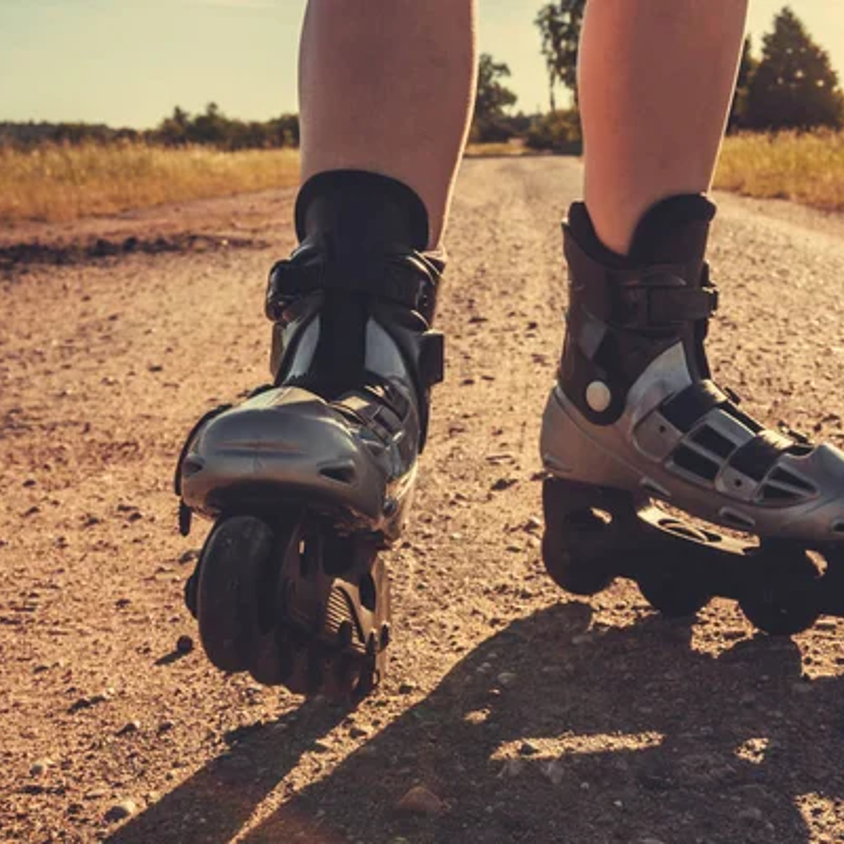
[request] Quick check: width of the skate boot located at column 319, row 446 (cm)?
[reply] 12.9
[request] What's the spatial distance between the ankle strap buckle located at column 355, row 279 and the black wheel located at column 233, row 589 (cm)?
[reply] 26.0
[request] length the skate boot located at column 319, row 446 please
Answer in cm.
[reply] 30.4
[request] Estimate the distance between the camera and the silver skate shell located at column 731, row 490. Answer in cm.
[reply] 109.0
